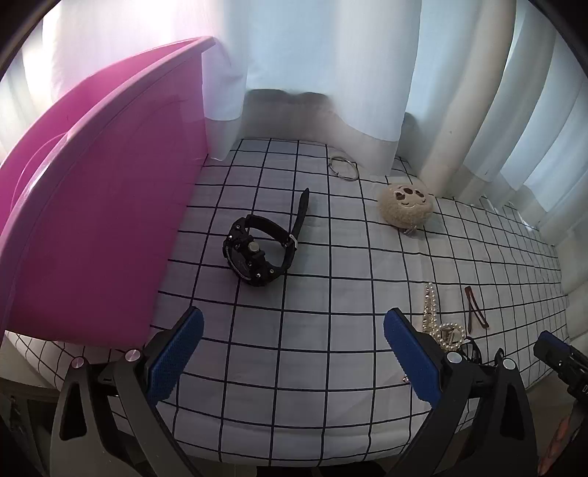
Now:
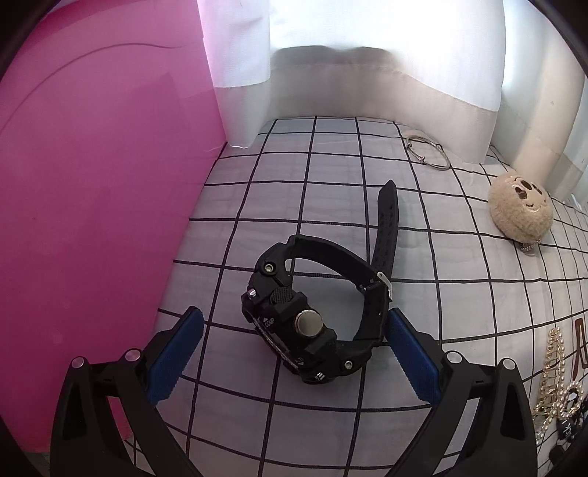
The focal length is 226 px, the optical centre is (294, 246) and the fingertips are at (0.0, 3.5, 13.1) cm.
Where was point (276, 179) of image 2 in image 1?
[240, 184]
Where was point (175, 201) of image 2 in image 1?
[181, 194]
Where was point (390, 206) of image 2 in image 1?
[304, 203]
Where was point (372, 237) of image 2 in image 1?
[293, 220]
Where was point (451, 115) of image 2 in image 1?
[362, 143]
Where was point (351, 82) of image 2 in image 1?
[298, 116]
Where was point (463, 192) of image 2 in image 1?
[362, 195]
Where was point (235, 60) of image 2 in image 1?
[222, 102]
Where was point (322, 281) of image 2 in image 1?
[264, 241]
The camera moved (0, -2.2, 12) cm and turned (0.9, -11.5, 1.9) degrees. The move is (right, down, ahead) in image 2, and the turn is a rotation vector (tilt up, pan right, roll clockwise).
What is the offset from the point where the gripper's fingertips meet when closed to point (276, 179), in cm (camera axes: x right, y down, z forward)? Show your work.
Same point in image 1: (240, 184)
Lens distortion: too large to triangulate
Depth by eye ~ 18.4 cm
Right of the camera = (x - centre x) * depth / focal length = (276 - 294) * 18.4 / 226 = -1.5 cm
Down from the camera = (y - centre y) * depth / focal length = (179 - 246) * 18.4 / 226 = -5.5 cm
Offset = (right, down, depth) - fingertips = (-1.5, -5.5, 18.4) - (0.0, 3.5, 13.1) = (-1.5, -9.0, 5.3) cm
Between the fingers? no
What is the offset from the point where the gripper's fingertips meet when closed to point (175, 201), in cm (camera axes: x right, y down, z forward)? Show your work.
Same point in image 1: (181, 194)
Lens distortion: too large to triangulate
Depth by eye ~ 14.7 cm
Right of the camera ~ -8.7 cm
Down from the camera ~ -3.3 cm
Offset = (right, down, depth) - fingertips = (-8.7, -3.3, 14.7) - (0.0, 3.5, 13.1) = (-8.7, -6.8, 1.6) cm
Between the fingers? no
